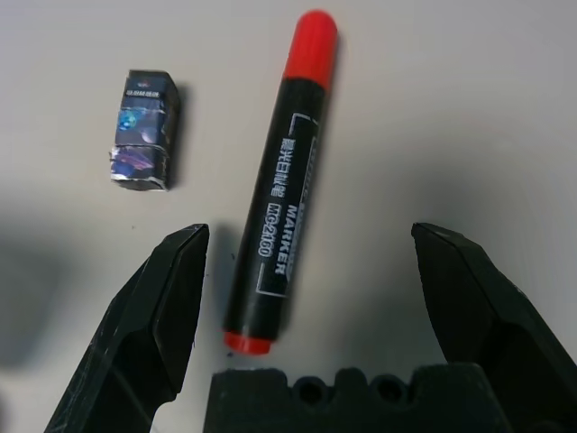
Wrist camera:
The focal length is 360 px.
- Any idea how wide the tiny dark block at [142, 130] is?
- approx. 2 centimeters
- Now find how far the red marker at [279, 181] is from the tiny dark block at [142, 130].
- approx. 5 centimeters
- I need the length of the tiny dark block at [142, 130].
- approx. 4 centimeters
